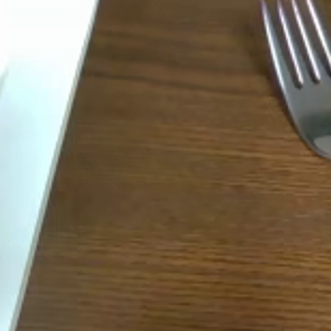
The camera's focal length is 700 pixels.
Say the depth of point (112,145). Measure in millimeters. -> Roughly 245 millimeters.
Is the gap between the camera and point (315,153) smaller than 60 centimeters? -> yes
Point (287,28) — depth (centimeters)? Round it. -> 27 centimeters from the camera.
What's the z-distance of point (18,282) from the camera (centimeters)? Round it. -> Its depth is about 16 centimeters.
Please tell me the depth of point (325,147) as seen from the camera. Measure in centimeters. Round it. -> About 24 centimeters.
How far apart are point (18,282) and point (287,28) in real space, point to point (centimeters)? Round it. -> approx 16 centimeters
